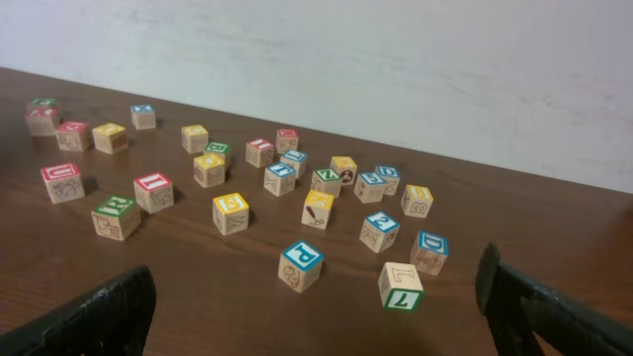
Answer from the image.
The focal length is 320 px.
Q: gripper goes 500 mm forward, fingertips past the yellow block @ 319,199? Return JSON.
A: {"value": true}
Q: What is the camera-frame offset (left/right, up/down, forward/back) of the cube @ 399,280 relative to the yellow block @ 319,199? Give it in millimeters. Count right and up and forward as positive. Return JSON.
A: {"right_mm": 70, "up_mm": -67, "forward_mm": -87}
